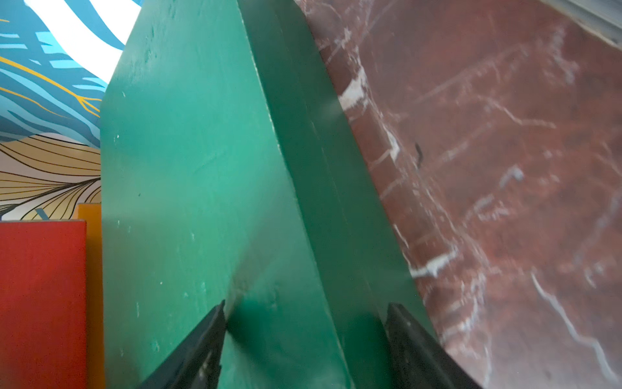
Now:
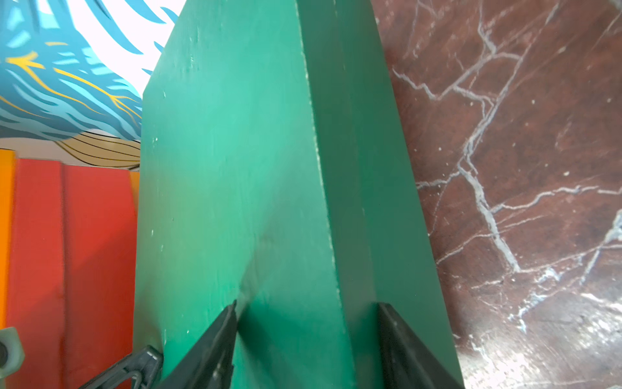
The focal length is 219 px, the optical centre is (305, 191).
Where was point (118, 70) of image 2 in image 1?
[87, 65]
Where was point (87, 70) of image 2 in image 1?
[43, 60]
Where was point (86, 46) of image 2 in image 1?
[44, 29]
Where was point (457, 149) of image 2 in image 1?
out of view
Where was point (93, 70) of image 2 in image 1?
[52, 62]
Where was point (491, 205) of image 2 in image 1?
out of view
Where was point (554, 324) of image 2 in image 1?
out of view
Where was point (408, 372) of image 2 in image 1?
on the gripper
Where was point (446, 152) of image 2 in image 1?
out of view
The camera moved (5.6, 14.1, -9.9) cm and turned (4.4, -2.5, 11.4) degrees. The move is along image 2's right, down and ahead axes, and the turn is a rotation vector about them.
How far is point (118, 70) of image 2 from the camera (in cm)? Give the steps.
In image 1: (87, 65)
Lens distortion: small, but non-square pixels can throw off triangulation
Depth by eye: about 41.7 cm
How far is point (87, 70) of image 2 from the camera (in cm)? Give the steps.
In image 1: (43, 60)
Lens distortion: small, but non-square pixels can throw off triangulation
Depth by eye: about 39.4 cm
